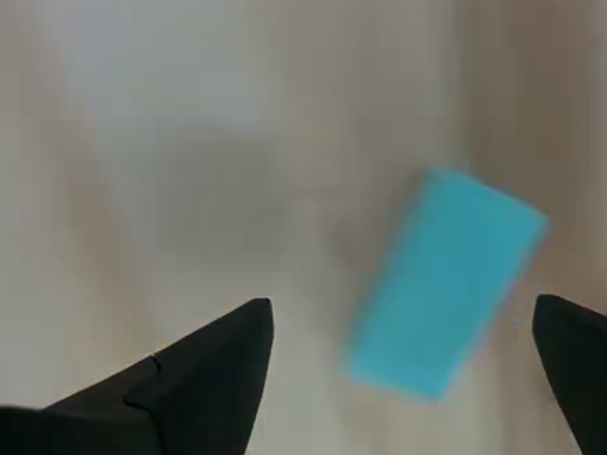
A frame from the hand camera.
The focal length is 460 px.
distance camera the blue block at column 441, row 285 That's 4.7 inches.
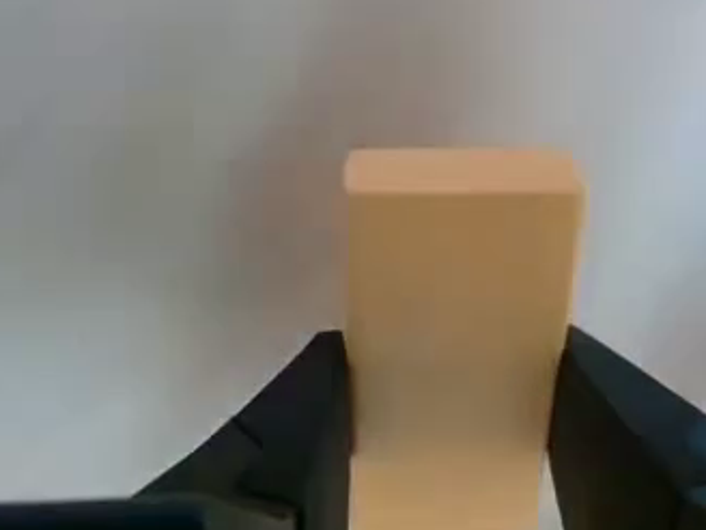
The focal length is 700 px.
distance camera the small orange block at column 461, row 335 That's 3.7 inches.
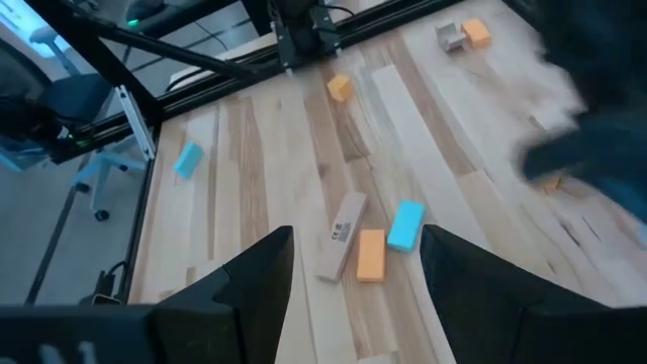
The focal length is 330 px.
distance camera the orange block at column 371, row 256 That's 15.3 inches.
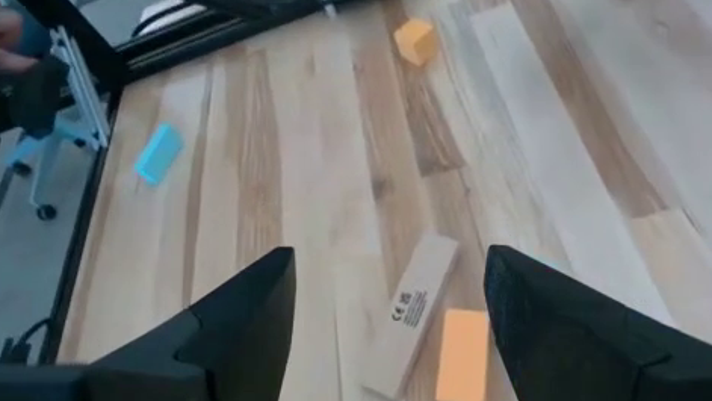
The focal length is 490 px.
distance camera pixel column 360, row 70 That's 20.7 inches.
